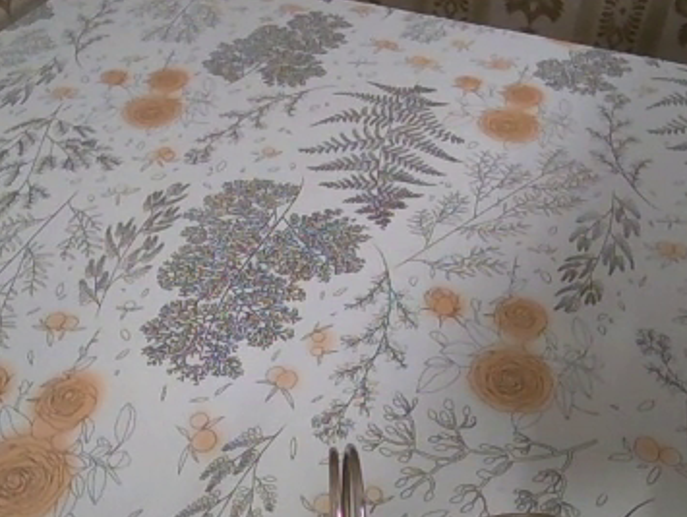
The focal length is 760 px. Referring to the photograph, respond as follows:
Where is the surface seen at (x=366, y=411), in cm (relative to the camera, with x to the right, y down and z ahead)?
(1.0, 6.8, 33.4)

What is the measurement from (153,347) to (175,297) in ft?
0.113

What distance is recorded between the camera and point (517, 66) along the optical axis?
568 mm

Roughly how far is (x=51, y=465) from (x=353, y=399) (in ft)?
0.436

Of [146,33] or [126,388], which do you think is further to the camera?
[146,33]

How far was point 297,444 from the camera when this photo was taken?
0.319 metres

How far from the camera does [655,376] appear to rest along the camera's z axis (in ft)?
1.155

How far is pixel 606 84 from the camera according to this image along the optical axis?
55.1 centimetres

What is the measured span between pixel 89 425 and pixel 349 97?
0.300 m

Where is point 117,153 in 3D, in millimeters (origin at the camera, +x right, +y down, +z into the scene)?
(-143, -65, 477)

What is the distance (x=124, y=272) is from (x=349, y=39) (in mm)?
290

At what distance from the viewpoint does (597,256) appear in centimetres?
41.5

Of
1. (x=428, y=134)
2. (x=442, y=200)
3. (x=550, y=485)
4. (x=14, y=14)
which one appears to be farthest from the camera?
(x=14, y=14)

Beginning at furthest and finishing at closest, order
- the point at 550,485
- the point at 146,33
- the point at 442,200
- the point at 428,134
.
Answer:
the point at 146,33
the point at 428,134
the point at 442,200
the point at 550,485

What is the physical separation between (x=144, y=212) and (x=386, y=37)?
0.865 feet

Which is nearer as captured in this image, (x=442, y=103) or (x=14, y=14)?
(x=442, y=103)

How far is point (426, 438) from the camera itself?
0.324 metres

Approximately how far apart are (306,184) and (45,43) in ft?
0.883

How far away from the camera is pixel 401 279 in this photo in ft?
1.302

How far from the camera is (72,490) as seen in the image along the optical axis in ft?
0.986

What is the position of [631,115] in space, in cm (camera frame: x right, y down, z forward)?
(19.5, -9.6, 52.1)

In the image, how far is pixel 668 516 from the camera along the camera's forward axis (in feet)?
0.979

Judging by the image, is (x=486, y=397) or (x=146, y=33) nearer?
(x=486, y=397)
